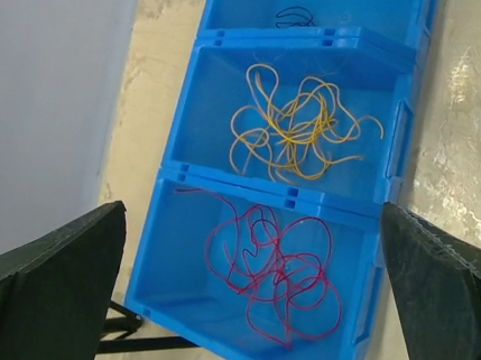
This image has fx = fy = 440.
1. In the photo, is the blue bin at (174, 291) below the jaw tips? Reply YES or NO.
YES.
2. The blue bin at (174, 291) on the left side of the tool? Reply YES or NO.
YES.
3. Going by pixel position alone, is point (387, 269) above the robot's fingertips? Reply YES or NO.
NO.
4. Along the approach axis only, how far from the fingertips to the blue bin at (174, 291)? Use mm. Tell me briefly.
Close to 123 millimeters.
